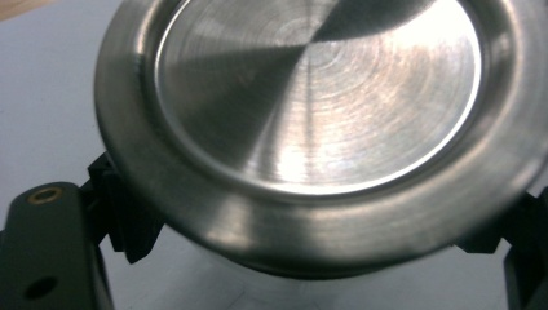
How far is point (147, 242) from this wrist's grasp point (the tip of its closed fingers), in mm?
59

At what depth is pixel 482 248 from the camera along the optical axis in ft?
0.263

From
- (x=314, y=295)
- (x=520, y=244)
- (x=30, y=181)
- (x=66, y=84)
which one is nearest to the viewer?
(x=520, y=244)

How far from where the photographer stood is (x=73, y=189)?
7.5 cm

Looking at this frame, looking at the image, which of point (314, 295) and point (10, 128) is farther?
point (10, 128)

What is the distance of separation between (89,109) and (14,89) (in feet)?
0.196

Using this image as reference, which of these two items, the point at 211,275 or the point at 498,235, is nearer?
the point at 498,235

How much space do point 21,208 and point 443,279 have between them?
0.176 m

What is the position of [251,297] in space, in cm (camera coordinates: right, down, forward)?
(-1.1, 7.0, 13.8)

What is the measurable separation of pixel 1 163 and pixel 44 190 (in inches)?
5.55

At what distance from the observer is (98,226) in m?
0.078

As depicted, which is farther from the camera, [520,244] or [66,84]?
[66,84]

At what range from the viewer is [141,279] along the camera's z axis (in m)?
0.141

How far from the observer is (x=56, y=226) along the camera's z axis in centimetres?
6.3

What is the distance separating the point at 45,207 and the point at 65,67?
0.192 m

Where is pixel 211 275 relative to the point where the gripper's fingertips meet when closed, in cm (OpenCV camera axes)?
(-3.7, 6.6, 3.4)

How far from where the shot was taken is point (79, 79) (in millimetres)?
205

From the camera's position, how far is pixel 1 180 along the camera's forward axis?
163mm

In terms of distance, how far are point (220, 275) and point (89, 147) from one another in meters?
0.116

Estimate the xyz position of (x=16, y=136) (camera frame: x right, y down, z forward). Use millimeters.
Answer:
(-166, -12, 179)

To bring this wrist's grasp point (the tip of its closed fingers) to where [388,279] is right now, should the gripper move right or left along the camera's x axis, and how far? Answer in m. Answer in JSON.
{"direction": "right", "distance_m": 0.054}

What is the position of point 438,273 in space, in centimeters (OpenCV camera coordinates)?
(8.6, 6.2, 14.6)

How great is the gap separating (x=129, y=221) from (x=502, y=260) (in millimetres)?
183

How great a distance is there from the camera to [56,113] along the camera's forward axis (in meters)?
0.189

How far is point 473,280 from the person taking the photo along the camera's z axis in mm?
144

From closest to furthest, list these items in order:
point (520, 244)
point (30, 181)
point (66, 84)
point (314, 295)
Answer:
point (520, 244), point (314, 295), point (30, 181), point (66, 84)

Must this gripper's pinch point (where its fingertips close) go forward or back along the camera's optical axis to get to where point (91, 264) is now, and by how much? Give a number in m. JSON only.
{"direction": "back", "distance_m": 0.051}
